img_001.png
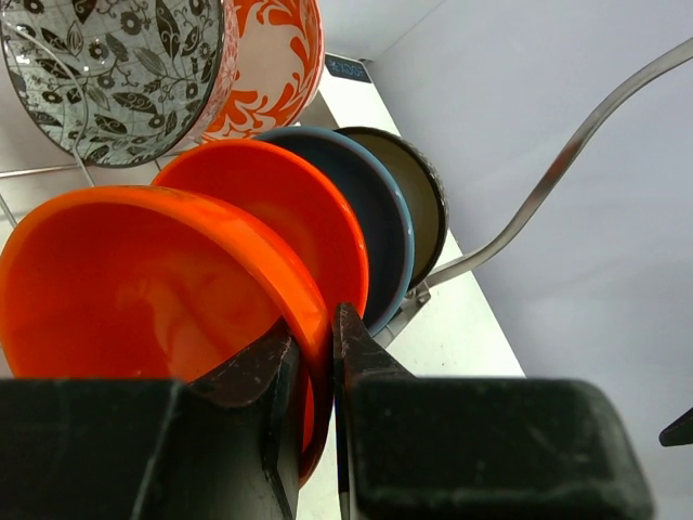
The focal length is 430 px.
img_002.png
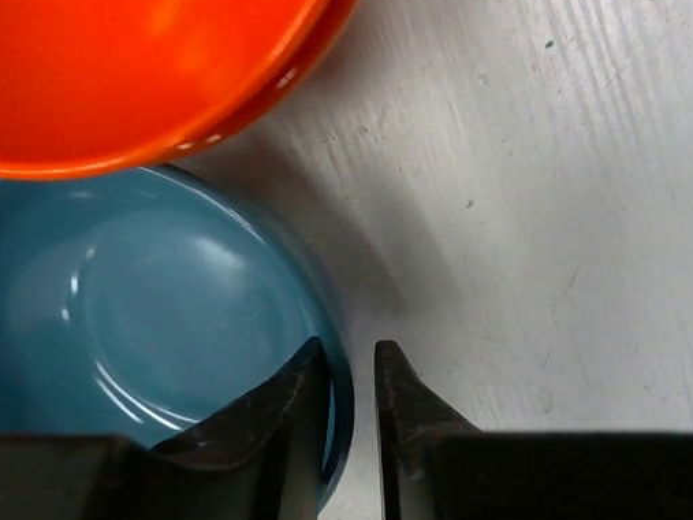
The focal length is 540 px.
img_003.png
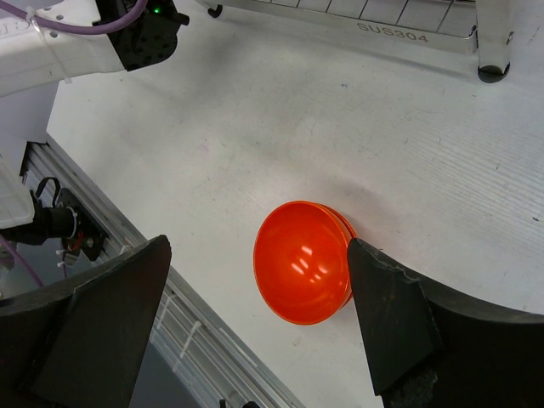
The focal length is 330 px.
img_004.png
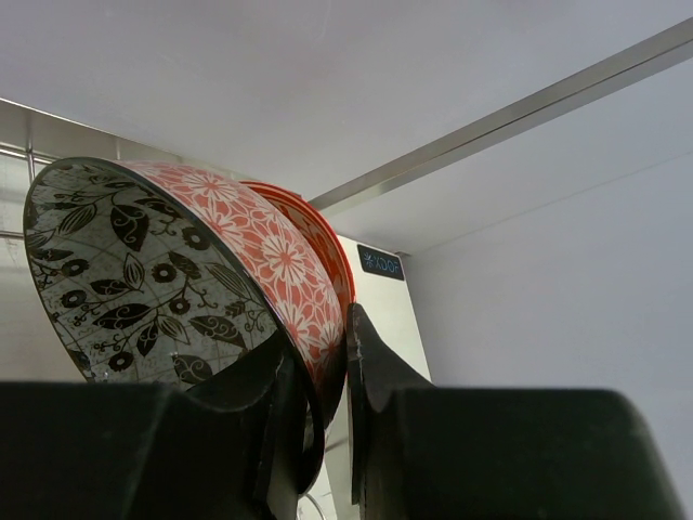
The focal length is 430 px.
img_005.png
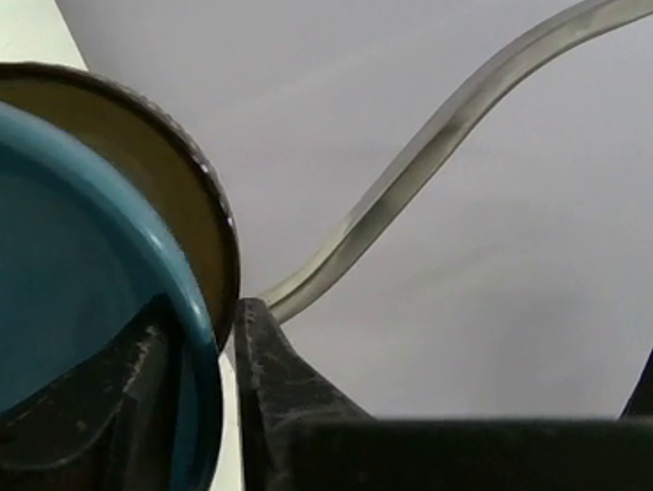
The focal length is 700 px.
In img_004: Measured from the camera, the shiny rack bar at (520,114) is 211 mm away.
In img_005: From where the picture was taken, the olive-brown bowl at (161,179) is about 175 mm away.
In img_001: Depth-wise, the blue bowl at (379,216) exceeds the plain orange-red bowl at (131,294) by 47 mm.
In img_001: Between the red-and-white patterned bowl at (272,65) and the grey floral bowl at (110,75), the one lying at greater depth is the red-and-white patterned bowl.
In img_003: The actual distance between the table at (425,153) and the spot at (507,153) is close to 66 mm.
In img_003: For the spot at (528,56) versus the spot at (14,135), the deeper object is the spot at (14,135).
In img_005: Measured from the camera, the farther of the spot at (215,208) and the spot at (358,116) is the spot at (358,116).
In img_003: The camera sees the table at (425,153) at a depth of 321 mm.
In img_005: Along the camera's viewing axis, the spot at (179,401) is 134 mm out.
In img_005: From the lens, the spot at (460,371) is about 653 mm away.
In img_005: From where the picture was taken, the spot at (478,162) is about 593 mm away.
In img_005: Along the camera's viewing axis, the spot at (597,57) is 570 mm out.
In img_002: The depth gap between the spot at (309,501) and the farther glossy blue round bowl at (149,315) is 64 mm.
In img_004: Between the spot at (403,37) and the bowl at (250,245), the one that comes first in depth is the bowl at (250,245).
